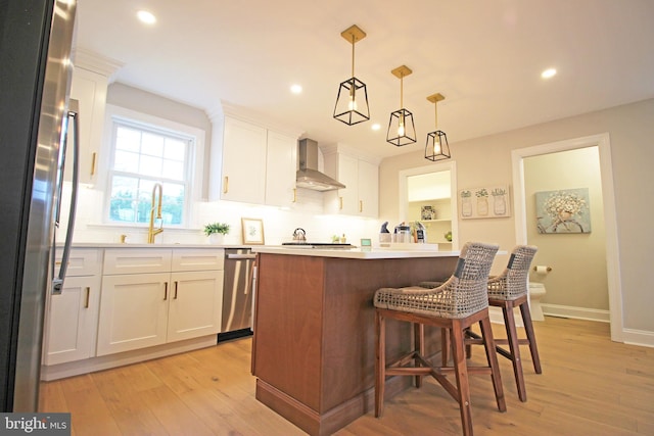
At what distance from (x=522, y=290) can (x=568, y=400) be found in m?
0.70

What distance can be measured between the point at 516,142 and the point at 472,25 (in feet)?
7.87

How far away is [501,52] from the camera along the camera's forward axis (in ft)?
8.04

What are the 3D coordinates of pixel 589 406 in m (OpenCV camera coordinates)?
(1.54, 1.11, 1.79)

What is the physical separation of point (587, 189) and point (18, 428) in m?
5.84

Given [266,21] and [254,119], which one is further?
[254,119]

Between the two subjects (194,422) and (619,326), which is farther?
(619,326)

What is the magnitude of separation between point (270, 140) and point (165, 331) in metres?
2.44

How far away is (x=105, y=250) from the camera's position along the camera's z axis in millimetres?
2322

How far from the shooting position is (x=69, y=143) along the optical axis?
2486mm

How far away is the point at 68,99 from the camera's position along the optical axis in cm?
105

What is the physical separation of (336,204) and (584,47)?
325 centimetres

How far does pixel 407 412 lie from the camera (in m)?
1.73

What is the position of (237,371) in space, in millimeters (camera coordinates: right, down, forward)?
(-672, 1151, 2289)

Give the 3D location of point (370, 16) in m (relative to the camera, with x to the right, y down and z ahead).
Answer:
(0.30, -1.38, 2.09)

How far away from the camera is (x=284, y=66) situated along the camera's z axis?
2707 millimetres

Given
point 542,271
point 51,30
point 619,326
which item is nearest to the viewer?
point 51,30

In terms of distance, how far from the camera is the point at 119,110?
2971 millimetres

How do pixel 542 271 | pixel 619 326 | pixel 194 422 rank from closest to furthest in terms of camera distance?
1. pixel 194 422
2. pixel 619 326
3. pixel 542 271

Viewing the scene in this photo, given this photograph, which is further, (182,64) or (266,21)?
(182,64)

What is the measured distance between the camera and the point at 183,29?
2.24 meters

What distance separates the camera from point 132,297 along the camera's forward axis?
7.95 feet

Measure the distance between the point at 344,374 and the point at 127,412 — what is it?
1.25 m
